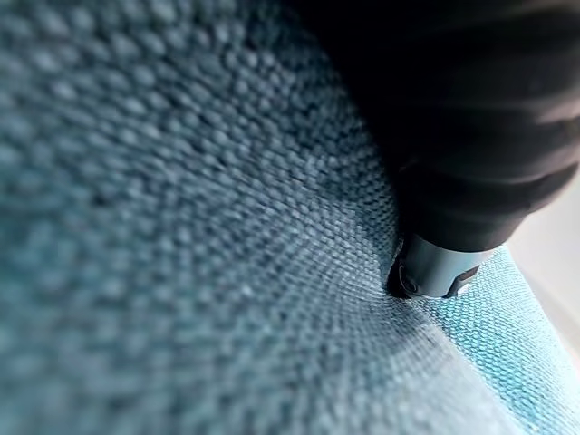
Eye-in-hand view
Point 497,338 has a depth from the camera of 9 centimetres.
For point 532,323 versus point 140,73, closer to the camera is point 140,73.
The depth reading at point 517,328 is 10 centimetres.
